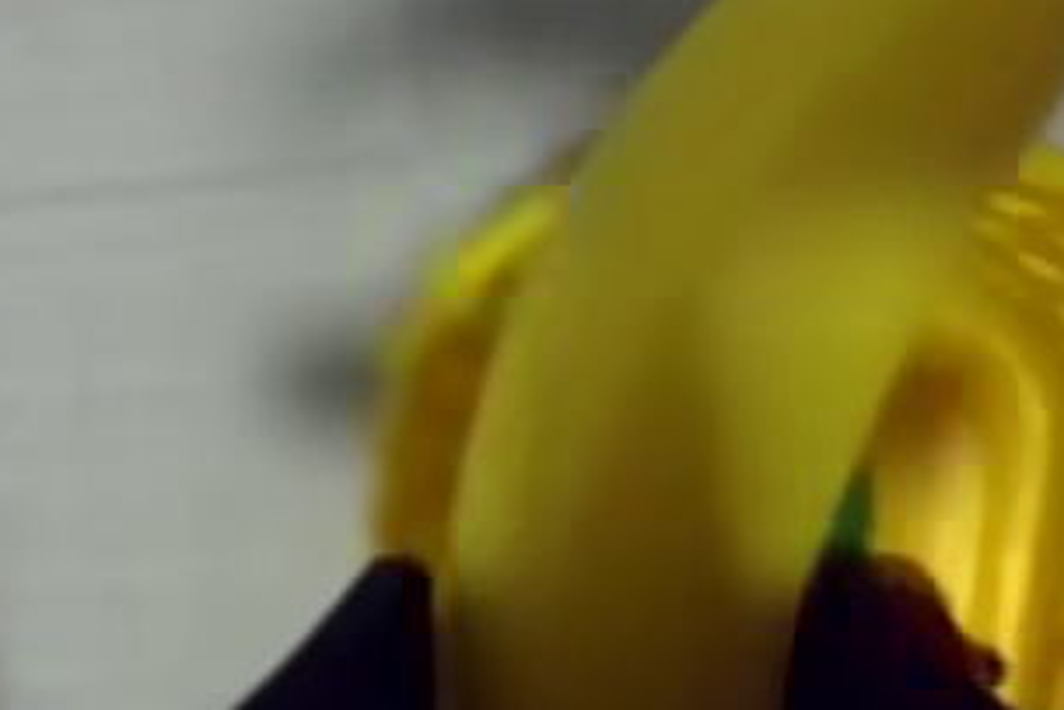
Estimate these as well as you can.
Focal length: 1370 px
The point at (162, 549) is 0.0 centimetres above the table.
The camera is 33.4 centimetres above the table.
